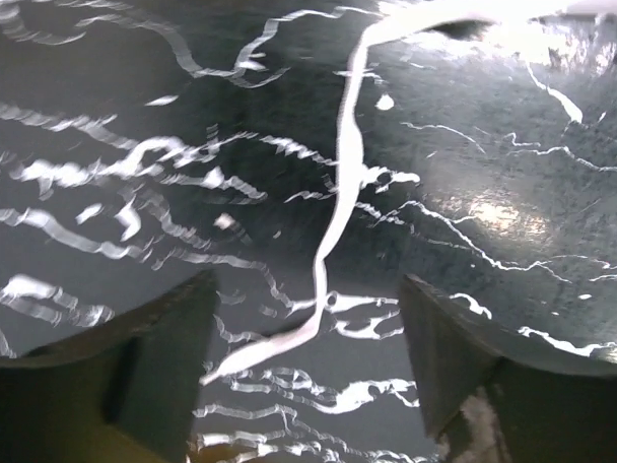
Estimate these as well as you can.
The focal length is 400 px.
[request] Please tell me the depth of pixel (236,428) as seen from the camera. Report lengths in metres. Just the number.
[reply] 0.239
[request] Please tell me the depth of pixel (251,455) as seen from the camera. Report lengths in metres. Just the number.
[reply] 0.246
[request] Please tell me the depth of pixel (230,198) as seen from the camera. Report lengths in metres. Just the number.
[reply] 0.184
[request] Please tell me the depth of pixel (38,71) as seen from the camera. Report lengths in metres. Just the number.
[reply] 0.171
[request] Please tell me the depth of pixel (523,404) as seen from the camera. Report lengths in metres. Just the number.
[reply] 0.062
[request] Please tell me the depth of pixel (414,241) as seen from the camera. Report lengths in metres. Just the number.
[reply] 0.183
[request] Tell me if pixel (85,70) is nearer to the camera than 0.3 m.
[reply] Yes.
